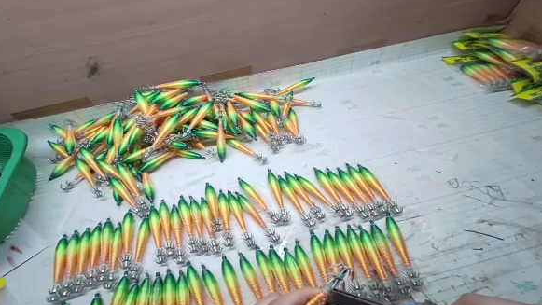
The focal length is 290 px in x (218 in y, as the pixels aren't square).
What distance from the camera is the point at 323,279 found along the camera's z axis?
31.1 cm

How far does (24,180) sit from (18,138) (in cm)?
8.0

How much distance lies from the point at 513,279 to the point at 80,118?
25.66 inches

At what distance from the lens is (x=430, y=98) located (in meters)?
0.530

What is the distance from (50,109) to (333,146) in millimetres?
457

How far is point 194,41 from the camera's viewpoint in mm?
436

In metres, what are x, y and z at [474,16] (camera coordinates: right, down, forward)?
(0.352, -0.312, 0.554)

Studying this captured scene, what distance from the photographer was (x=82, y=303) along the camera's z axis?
1.015 ft

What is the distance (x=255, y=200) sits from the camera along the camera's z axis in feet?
1.266

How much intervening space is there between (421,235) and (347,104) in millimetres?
302

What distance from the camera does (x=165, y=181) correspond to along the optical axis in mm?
431

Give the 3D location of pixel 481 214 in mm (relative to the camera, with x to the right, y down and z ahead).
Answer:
(257, 102, 369)

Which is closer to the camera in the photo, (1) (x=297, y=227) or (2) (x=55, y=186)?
(1) (x=297, y=227)

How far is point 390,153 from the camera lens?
44.3cm

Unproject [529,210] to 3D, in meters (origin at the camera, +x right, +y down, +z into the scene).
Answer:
(0.314, 0.095, 0.371)

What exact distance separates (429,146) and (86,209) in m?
0.515

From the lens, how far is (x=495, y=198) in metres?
0.384

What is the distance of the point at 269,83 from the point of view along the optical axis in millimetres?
548

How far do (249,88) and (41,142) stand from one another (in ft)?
1.244

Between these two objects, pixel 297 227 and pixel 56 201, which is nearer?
pixel 297 227
